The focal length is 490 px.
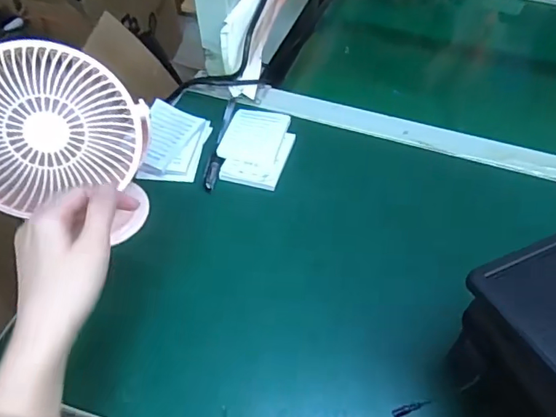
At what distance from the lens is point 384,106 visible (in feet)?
3.195

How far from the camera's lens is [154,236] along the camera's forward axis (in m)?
0.501

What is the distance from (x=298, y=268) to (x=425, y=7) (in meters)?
0.623

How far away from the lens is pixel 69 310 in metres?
0.344

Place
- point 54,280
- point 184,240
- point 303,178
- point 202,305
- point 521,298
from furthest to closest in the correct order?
point 303,178, point 184,240, point 202,305, point 54,280, point 521,298

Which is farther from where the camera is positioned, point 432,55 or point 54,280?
point 432,55

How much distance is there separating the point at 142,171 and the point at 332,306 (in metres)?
0.255

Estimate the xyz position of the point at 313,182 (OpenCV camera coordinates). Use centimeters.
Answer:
(4.3, -2.8, 57.2)

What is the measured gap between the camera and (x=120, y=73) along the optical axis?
1.166m

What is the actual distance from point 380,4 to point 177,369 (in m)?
0.728

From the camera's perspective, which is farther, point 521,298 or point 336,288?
point 336,288

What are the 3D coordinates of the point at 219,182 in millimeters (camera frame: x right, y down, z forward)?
(-62, -27, 552)

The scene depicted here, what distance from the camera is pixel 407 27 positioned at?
0.883 m

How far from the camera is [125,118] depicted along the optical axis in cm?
47.5

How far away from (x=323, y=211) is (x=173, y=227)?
0.162m

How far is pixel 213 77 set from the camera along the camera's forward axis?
2.034ft

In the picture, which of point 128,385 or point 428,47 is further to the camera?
point 428,47

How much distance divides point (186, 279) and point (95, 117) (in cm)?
16.6

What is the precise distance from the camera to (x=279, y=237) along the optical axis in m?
0.513

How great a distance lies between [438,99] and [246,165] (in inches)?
24.46

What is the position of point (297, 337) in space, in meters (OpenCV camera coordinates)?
(0.019, 0.119, 0.439)

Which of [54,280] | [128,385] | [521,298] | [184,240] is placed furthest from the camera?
[184,240]

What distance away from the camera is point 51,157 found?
0.451 metres
